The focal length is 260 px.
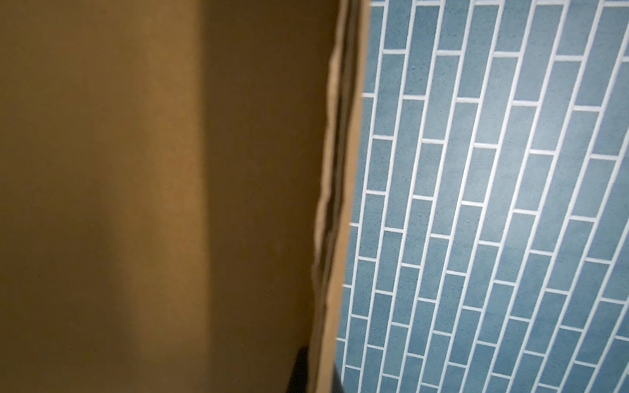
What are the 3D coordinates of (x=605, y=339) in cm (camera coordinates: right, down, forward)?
(52.1, 23.9, 46.2)

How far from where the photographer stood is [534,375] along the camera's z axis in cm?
50.1

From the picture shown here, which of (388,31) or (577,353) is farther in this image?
(577,353)

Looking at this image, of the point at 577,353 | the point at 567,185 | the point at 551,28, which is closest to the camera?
the point at 551,28

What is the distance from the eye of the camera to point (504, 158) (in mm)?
438

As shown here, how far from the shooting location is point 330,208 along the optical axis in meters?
0.072

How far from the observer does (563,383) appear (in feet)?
1.619

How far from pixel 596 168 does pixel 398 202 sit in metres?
0.296

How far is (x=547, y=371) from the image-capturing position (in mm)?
495

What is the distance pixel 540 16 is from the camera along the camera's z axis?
1.299ft

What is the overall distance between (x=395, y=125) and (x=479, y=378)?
507 mm

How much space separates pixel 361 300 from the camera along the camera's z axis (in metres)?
0.537

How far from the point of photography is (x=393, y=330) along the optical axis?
53.8cm

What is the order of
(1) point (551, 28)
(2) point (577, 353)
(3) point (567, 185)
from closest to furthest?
(1) point (551, 28) → (3) point (567, 185) → (2) point (577, 353)

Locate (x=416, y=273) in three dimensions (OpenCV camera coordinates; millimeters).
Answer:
(196, 140, 504)

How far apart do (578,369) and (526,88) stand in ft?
1.627

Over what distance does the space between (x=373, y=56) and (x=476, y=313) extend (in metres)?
0.479

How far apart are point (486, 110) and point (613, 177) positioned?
0.213 meters

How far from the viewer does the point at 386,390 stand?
57.1 cm

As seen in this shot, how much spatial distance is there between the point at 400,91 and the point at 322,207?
0.435 m

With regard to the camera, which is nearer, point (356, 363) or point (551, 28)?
point (551, 28)

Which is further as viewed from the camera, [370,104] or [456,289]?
[456,289]

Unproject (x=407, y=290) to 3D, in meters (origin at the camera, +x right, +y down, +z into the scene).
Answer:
(0.184, 0.176, 0.514)
